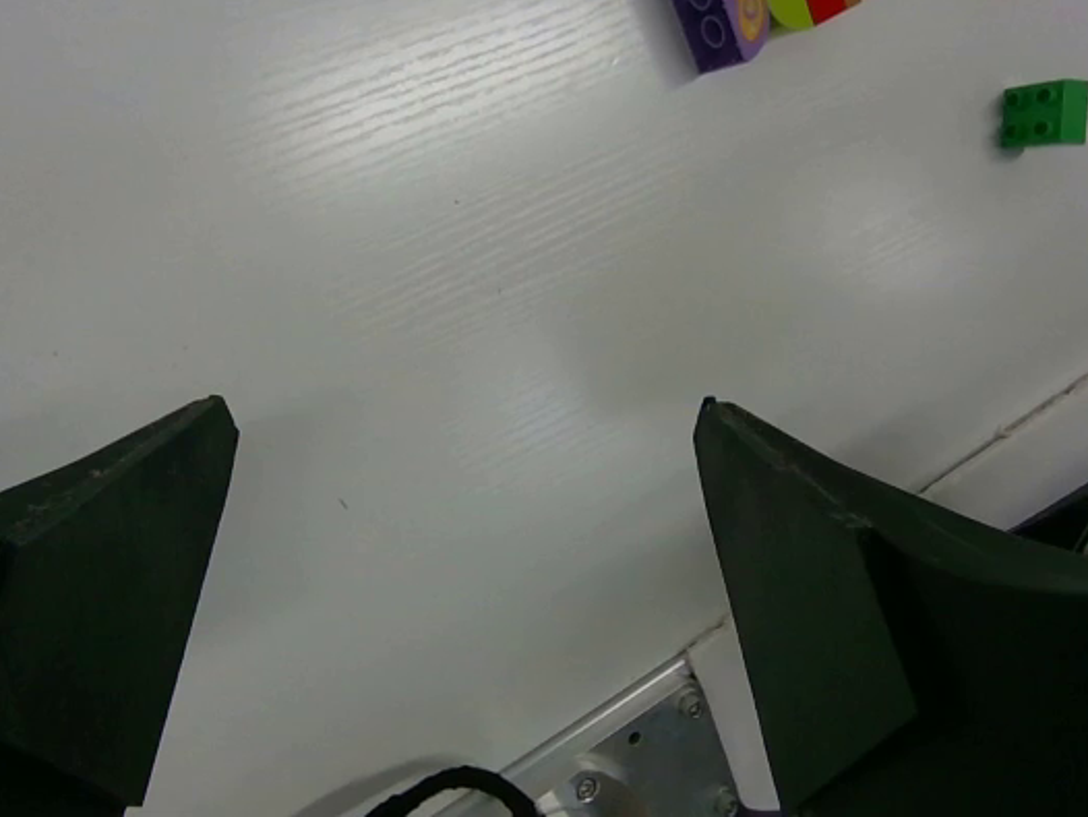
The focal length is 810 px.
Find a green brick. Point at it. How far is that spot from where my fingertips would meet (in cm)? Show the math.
Where the fingertips would meet: pixel (461, 422), depth: about 14.9 cm
Green brick: pixel (1043, 112), depth: about 40.3 cm
Forward = object depth - fingertip depth = 40.3 - 14.9 = 25.4 cm
Right of the fingertips: about 28.1 cm
Down from the fingertips: about -12.3 cm
Straight-line distance = sqrt(forward^2 + right^2 + down^2) = sqrt(25.4^2 + 28.1^2 + (-12.3)^2) = 39.8 cm
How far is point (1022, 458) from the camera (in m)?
0.449
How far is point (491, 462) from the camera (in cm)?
33.1
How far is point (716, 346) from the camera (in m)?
0.367
